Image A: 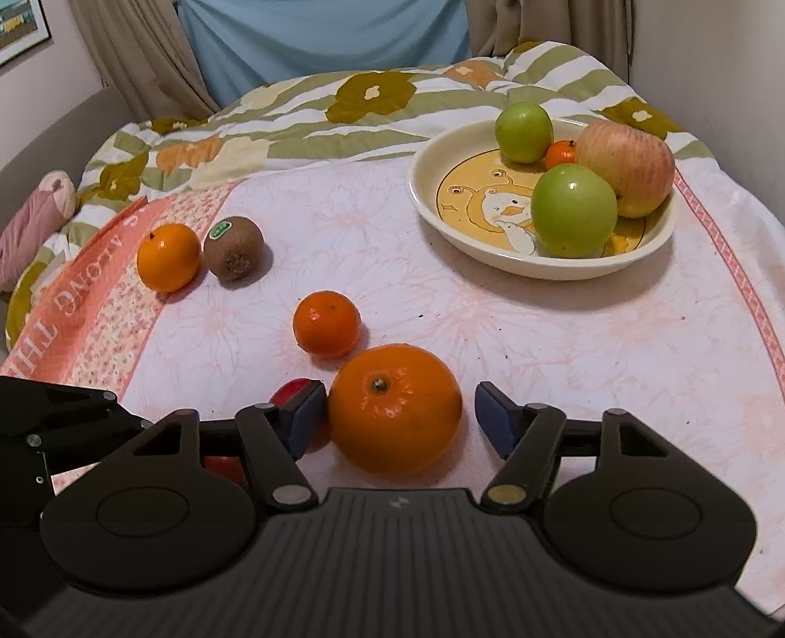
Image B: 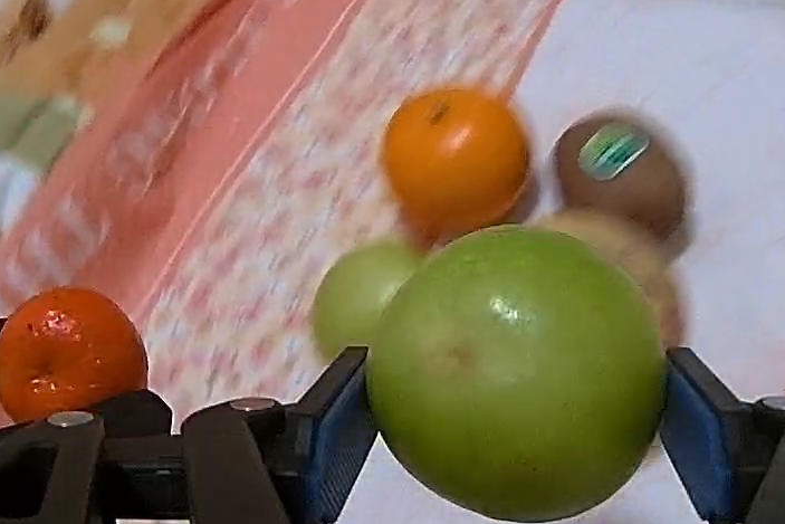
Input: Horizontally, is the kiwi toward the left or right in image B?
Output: right
